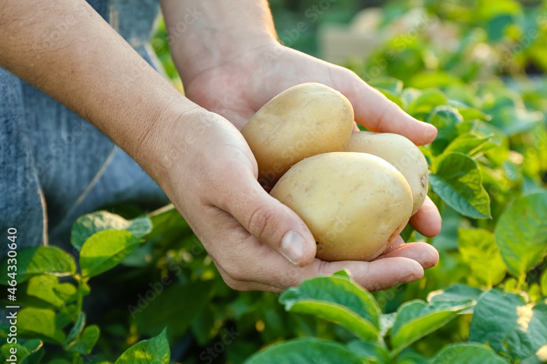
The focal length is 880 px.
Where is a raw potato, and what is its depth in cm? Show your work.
Location: (348, 203)
Edge pixels: (280, 179), (405, 224)
Size in the image = √((405 − 280)² + (224 − 179)²) = 133 px
True size ≈ 8.2 cm
Depth = focal length × true size ÷ size in the image = 880 × 8.2 ÷ 133 = 54.3 cm
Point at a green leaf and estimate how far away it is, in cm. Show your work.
Location: (336, 304)
Edge pixels: (289, 288), (379, 319)
Size in the image = √((379 − 289)² + (319 − 288)²) = 95 px
True size ≈ 4.8 cm
Depth = focal length × true size ÷ size in the image = 880 × 4.8 ÷ 95 = 44.5 cm
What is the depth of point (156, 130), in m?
0.55
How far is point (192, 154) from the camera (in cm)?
52.6
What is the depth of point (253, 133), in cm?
59.8
